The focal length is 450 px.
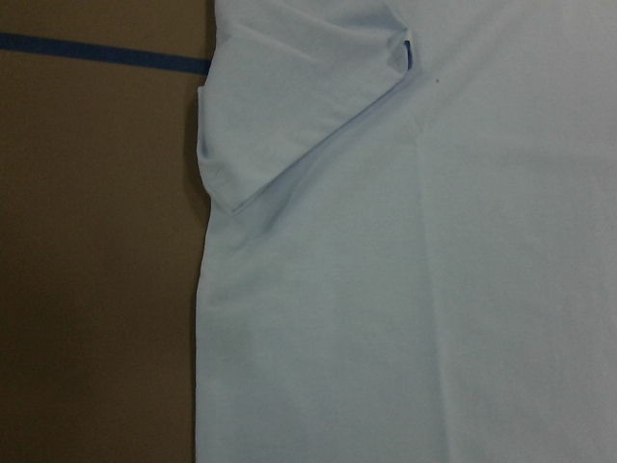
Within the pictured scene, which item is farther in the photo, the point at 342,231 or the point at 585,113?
the point at 585,113

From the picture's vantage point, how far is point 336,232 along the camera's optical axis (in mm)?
262

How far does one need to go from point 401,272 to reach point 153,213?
0.476 feet

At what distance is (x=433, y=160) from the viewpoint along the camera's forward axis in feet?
0.95

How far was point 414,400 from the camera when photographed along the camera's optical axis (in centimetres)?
25.5

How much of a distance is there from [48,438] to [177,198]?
0.422ft

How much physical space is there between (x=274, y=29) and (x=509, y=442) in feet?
0.94

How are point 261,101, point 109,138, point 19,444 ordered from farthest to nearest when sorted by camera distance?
point 261,101 > point 109,138 > point 19,444

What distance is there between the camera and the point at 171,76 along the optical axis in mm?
255

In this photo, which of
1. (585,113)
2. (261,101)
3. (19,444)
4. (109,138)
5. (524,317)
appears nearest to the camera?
(19,444)

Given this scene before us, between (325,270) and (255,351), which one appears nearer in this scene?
(255,351)

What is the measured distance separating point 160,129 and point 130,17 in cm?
6.9

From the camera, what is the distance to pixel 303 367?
0.24 meters

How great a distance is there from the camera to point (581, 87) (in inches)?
13.40

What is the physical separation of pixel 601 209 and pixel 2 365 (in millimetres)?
377

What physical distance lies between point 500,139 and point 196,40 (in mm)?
207

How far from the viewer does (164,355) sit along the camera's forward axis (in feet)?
0.74

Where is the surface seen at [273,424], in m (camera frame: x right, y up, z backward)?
(-0.018, -0.098, -0.231)

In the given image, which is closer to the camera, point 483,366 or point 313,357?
point 313,357

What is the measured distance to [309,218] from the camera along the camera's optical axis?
0.851 feet

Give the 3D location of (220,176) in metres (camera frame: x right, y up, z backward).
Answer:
(-0.049, 0.032, -0.250)

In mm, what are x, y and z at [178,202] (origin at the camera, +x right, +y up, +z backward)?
(-70, 17, -242)

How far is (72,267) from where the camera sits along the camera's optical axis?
22.2cm
